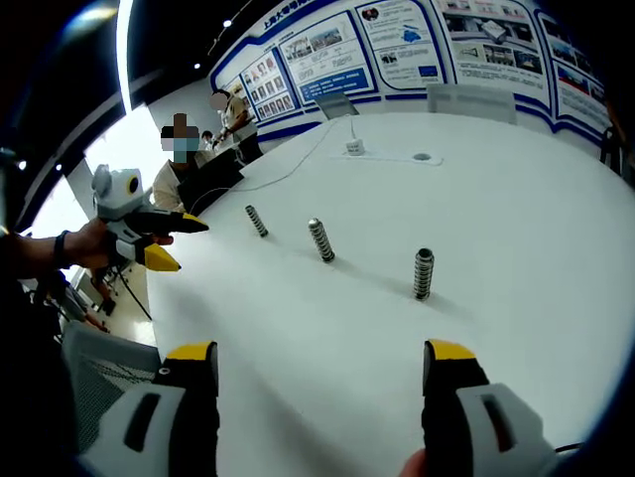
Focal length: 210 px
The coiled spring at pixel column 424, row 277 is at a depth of 15.6cm.
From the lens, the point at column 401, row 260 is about 21.8cm away.
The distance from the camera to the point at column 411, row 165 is 37.1cm.
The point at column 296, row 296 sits 22.7cm from the camera.
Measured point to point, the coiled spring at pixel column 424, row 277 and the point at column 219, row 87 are 493.3cm apart.
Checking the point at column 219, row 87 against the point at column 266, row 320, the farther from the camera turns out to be the point at column 219, row 87.
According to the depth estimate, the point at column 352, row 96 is 191.8cm from the camera.
